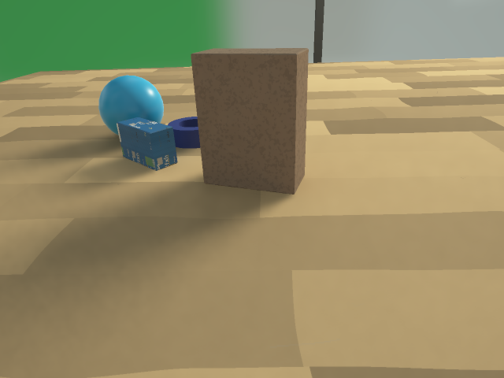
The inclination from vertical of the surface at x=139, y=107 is 11°.
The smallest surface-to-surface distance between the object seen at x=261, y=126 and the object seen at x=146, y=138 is 4.3 centimetres.
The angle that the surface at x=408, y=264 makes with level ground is 0°.
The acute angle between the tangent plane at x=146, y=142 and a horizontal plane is 90°.
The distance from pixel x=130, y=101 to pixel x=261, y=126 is 17.3 centimetres.
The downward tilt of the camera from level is 26°.
